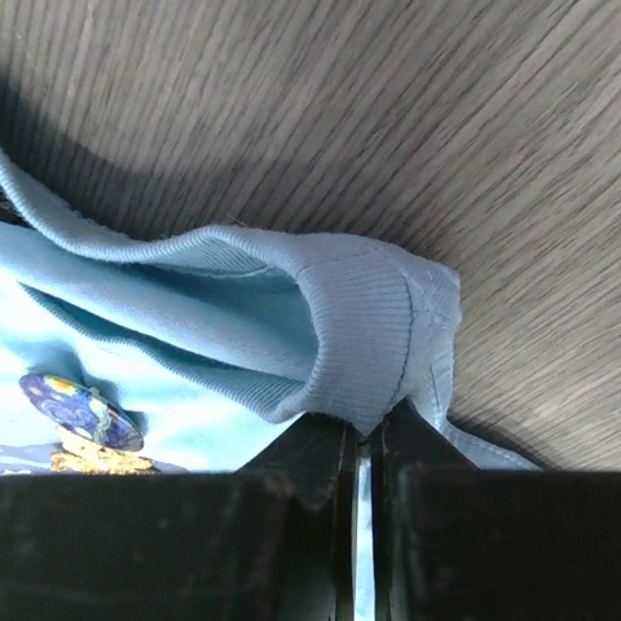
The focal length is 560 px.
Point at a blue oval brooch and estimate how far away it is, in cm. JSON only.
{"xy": [67, 401], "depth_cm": 18.6}
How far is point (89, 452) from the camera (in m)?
0.21
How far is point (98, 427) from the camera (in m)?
0.20
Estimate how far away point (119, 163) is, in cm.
12.5
